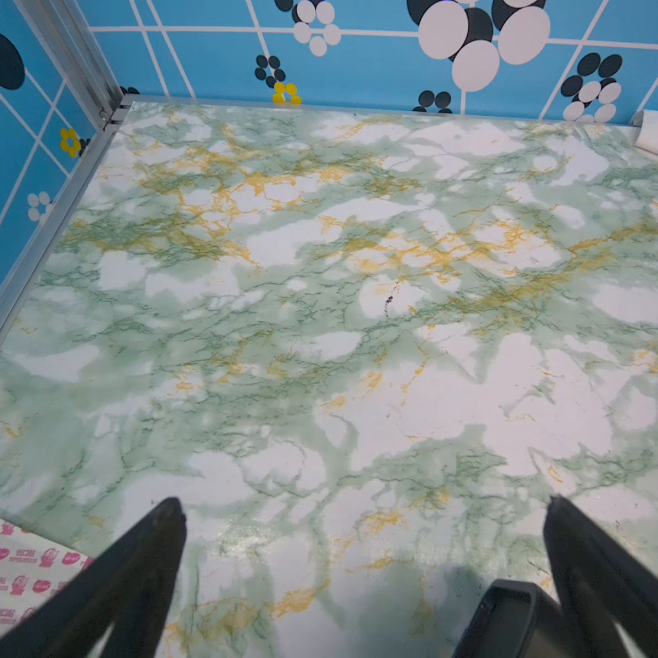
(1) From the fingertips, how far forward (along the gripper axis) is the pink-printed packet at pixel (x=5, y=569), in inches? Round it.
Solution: Roughly 3 inches.
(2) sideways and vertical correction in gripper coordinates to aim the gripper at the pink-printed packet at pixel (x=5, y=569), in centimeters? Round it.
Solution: Move 22 centimeters left and 15 centimeters down.
